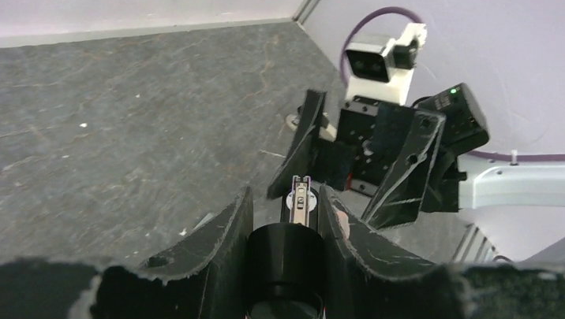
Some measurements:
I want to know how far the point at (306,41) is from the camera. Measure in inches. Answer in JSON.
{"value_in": 35.4}
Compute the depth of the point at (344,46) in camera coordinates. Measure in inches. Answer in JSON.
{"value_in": 36.0}
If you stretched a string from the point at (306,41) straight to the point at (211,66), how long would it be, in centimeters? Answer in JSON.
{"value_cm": 34.1}
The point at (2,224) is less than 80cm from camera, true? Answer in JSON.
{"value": true}
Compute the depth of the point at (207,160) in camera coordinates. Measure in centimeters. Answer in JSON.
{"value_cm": 54.7}
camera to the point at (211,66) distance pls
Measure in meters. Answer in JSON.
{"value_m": 0.661}
